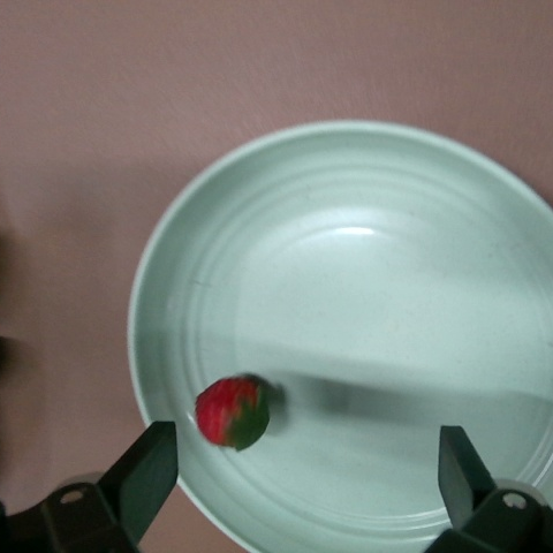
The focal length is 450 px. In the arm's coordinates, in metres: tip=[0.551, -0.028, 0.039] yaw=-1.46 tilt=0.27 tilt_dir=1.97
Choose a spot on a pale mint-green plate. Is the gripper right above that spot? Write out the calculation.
Pale mint-green plate: at (360, 264)
Spot straight below the gripper: (337, 402)
Gap right in the picture ≈ 0.011 m
Gap up in the picture ≈ 0.064 m
Picture right, in the arm's axes = (cos(yaw), sin(yaw)) = (cos(-1.46), sin(-1.46)) = (0.111, -0.994)
Picture up, in the arm's axes = (-sin(yaw), cos(yaw)) = (0.994, 0.111)
Move = gap right × picture right + gap up × picture up = 0.011 × (0.111, -0.994) + 0.064 × (0.994, 0.111) = (0.065, -0.004) m
New position = tip + move = (0.551, -0.028) + (0.065, -0.004) = (0.616, -0.032) m
Distance to move = √(0.065² + (-0.004)²) = 0.065 m
Lined up (within 0.02 m)? 0.065 ≥ 0.02, so no
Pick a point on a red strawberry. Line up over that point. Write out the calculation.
Red strawberry: at (232, 409)
Spot straight below the gripper: (337, 402)
Gap right in the picture ≈ -0.043 m
Gap up in the picture ≈ 0.001 m
Picture right, in the arm's axes = (cos(yaw), sin(yaw)) = (cos(-1.46), sin(-1.46)) = (0.111, -0.994)
Picture up, in the arm's axes = (-sin(yaw), cos(yaw)) = (0.994, 0.111)
Move = gap right × picture right + gap up × picture up = -0.043 × (0.111, -0.994) + 0.001 × (0.994, 0.111) = (-0.004, 0.043) m
New position = tip + move = (0.551, -0.028) + (-0.004, 0.043) = (0.547, 0.015) m
Distance to move = √((-0.004)² + 0.043²) = 0.043 m
Lined up to begin with (within 0.02 m)? 0.043 ≥ 0.02, so no
